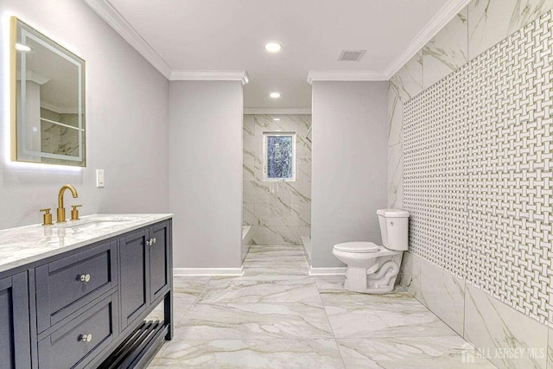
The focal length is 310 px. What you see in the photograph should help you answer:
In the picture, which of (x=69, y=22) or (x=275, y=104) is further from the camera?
(x=275, y=104)

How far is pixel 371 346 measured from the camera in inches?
79.3

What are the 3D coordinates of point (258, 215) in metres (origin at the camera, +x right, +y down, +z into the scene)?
(-0.31, 0.54, 5.41)

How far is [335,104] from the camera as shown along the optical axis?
3.56m

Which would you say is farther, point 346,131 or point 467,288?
point 346,131

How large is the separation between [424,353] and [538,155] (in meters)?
1.32

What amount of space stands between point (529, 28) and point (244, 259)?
3721 mm

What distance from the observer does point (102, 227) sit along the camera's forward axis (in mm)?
1515

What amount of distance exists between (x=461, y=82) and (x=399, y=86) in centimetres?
114

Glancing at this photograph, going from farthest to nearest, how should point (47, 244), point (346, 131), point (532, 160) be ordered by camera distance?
1. point (346, 131)
2. point (532, 160)
3. point (47, 244)

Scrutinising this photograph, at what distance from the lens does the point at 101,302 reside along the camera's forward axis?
1319mm

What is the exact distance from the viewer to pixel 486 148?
1896 mm

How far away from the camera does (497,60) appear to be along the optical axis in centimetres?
180

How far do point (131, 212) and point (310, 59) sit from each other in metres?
2.23

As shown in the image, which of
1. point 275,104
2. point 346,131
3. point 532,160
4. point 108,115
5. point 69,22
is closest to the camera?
point 532,160

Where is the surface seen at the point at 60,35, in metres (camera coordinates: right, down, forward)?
(-1.25, -0.86, 1.80)

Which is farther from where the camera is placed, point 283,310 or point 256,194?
point 256,194

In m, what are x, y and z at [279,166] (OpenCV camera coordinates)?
(0.05, -0.32, 5.50)

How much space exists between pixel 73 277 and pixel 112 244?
268 millimetres

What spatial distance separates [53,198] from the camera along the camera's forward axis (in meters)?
1.72

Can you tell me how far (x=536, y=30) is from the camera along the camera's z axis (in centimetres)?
154

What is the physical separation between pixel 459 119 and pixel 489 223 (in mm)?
757

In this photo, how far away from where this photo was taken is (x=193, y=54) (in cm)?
302
